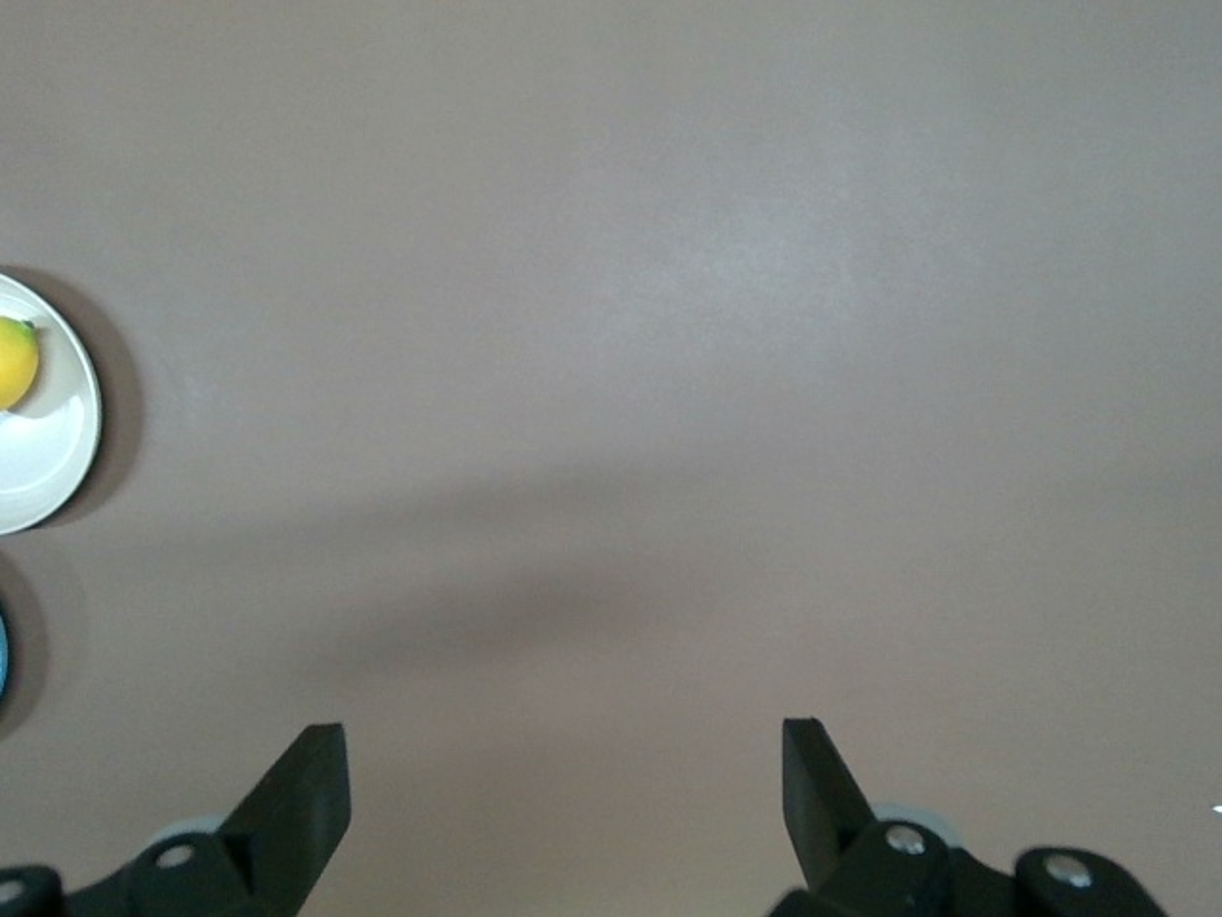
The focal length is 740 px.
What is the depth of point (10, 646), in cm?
58.1
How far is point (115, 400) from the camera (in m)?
0.554
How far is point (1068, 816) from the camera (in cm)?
57.4
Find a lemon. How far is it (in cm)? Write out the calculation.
Pixel: (20, 342)
Endpoints: (20, 321), (20, 400)
Size in pixels = 400 - 321 = 79 px
Real size ≈ 5.5 cm
Depth = focal length × real size / size in pixels = 740 × 5.5 / 79 = 51.5 cm
